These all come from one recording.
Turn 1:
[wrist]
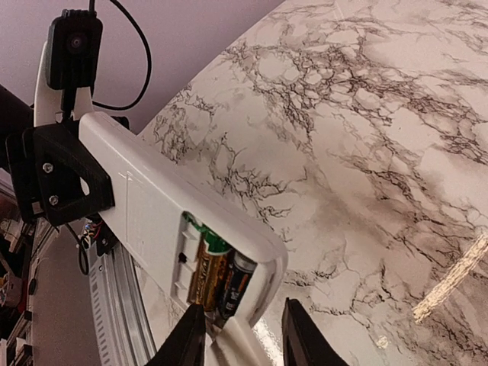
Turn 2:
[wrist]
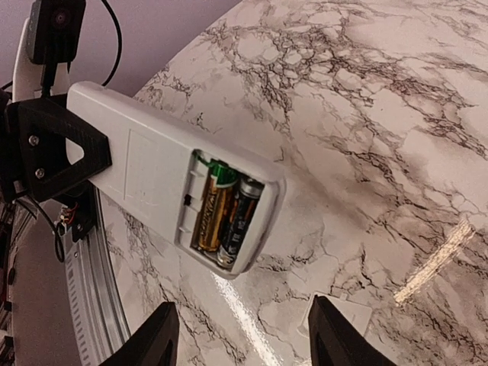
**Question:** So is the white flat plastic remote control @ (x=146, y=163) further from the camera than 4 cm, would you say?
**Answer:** Yes.

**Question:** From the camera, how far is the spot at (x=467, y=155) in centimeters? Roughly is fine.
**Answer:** 16 cm.

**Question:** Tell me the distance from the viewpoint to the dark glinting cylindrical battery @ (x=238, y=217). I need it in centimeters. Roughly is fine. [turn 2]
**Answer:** 10 cm.

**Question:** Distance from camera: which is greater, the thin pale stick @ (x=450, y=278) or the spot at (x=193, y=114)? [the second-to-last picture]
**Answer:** The spot at (x=193, y=114).

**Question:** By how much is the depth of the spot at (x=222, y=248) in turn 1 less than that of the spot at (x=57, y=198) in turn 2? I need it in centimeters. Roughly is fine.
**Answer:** 31 cm.

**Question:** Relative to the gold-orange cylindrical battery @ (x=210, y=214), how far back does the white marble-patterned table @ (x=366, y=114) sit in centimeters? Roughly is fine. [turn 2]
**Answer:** 13 cm.

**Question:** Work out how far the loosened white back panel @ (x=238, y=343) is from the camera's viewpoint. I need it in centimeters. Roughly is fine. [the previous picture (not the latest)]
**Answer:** 8 cm.

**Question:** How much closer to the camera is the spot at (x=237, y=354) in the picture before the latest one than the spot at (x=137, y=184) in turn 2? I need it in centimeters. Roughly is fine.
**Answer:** 4 cm.

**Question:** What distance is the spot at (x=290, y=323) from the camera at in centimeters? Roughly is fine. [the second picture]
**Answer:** 18 cm.

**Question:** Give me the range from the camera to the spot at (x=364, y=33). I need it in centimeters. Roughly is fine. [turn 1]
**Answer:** 31 cm.

